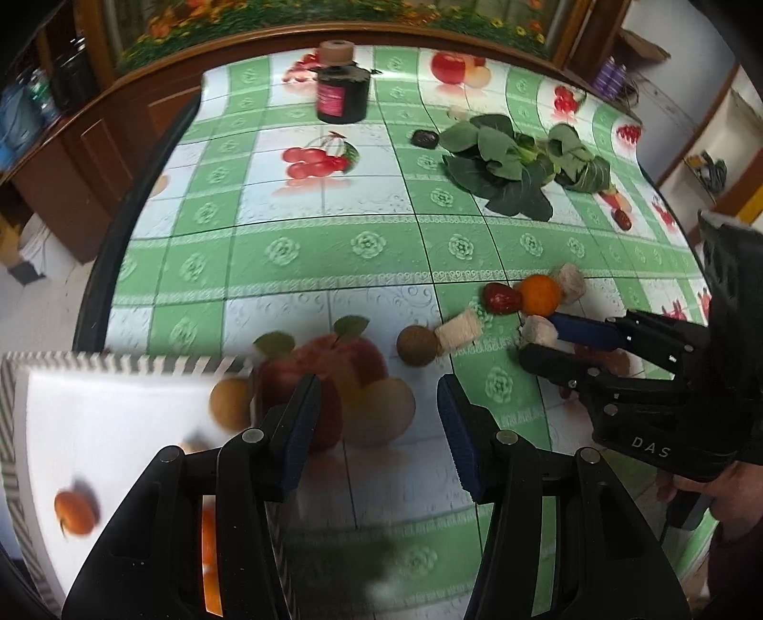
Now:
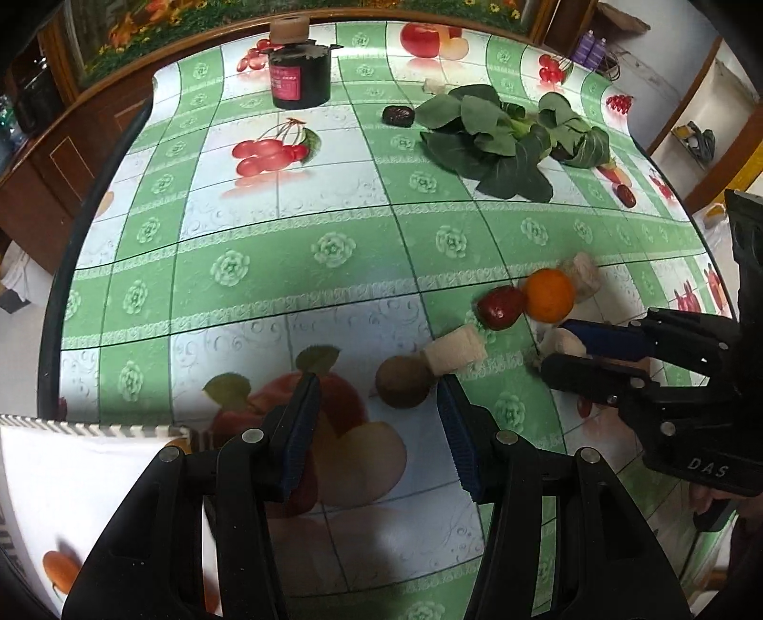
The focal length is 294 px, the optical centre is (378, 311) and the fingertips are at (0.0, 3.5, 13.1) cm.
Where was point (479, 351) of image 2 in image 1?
[478, 332]
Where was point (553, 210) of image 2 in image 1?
[550, 228]
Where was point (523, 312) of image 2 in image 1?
[517, 304]
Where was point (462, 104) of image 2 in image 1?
[479, 133]
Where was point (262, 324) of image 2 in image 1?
[308, 296]
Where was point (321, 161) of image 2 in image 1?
[359, 172]
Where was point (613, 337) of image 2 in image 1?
[589, 329]
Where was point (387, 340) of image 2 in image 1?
[406, 316]
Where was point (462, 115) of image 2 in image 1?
[479, 143]
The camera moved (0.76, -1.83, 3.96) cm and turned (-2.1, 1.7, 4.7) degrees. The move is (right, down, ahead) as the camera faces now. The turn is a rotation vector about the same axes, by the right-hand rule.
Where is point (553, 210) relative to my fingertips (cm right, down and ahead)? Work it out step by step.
Same point in image 1: (550, 228)
Lens distortion: large, but it has little effect on this depth
Without the rotation = (550, 228) rotated by (2.1, -1.7, -4.7) degrees = (533, 204)
Disparity in x = 533 - 553 = -20 px
Pixels from centre = 533 - 378 = 155 px
Depth = (focal length · move right - pixels from centre · move ahead) / disparity = (294 · 0.76 - 155 · 3.96) / (-20) = (223.44 - 613.8) / (-20) = -390.36 / (-20) = 19.5 cm
Right of the camera ≈ 14.0 cm
Down from the camera ≈ -8.2 cm
Offset = (right, down, depth) - fingertips = (14.0, -8.2, 19.5) - (0.0, 3.5, 13.1) = (14.0, -11.7, 6.4) cm
If I closed now, would that point be between the fingertips? no
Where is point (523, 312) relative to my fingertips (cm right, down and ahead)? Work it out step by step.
Same point in image 1: (517, 304)
Lens distortion: too large to triangulate
Depth ≈ 15.4 cm
Right of the camera ≈ 8.4 cm
Down from the camera ≈ 0.0 cm
Offset = (right, down, depth) - fingertips = (8.4, 0.0, 15.4) - (0.0, 3.5, 13.1) = (8.4, -3.5, 2.3) cm
If I closed now, would that point be between the fingertips? no
